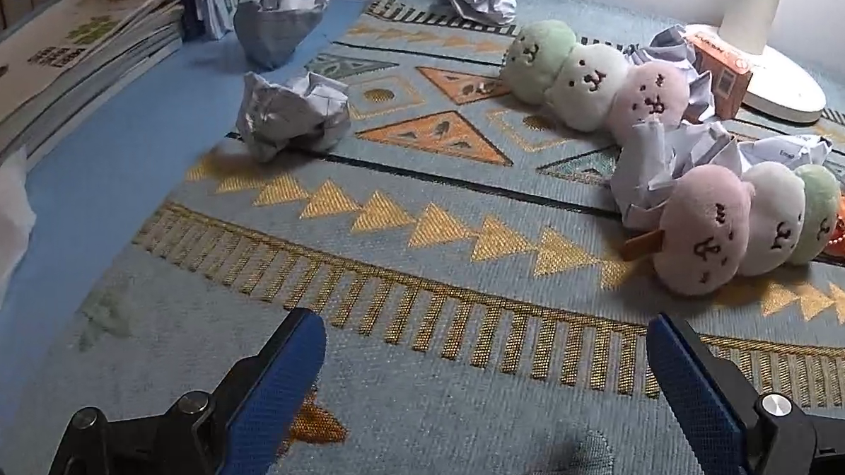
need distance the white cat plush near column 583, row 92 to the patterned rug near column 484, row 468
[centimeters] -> approx. 18.6 cm
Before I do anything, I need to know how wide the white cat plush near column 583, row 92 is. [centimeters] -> approx. 3.4 cm
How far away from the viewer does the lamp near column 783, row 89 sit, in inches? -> approx. 11.5 in
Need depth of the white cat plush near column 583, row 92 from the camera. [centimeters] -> approx. 22.6 cm
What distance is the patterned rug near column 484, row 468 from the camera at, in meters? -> approx. 0.112 m
